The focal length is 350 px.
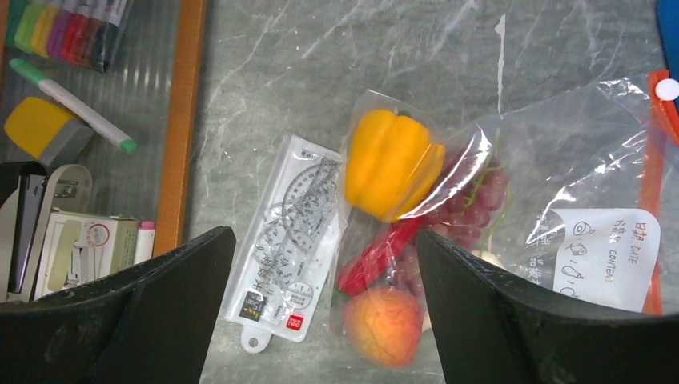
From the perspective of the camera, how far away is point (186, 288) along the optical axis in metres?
0.103

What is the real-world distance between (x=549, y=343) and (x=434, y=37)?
1.093 ft

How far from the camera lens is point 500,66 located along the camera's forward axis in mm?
334

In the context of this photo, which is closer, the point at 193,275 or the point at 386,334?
the point at 193,275

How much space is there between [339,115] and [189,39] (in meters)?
0.147

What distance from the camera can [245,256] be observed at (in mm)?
311

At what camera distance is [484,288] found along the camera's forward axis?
8.3cm

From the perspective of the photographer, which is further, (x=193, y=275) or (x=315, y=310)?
(x=315, y=310)

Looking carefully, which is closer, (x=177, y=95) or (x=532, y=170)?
(x=177, y=95)

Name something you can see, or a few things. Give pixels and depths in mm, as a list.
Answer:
- yellow bell pepper (392,160): 253 mm
- white label (611,256): 225 mm
- flat white ruler packet (289,241): 315 mm
- red chilli (376,256): 291 mm

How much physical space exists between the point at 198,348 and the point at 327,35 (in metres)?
0.298

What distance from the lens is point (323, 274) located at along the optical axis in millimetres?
316

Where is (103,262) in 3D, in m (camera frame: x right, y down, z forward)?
(-0.176, 0.051, 0.256)

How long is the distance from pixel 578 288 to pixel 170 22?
39.8cm

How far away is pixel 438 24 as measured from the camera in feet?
1.095

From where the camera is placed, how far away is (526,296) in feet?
0.252

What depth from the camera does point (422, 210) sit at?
273 millimetres

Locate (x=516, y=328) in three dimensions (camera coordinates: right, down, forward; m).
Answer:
(0.035, 0.026, 0.067)
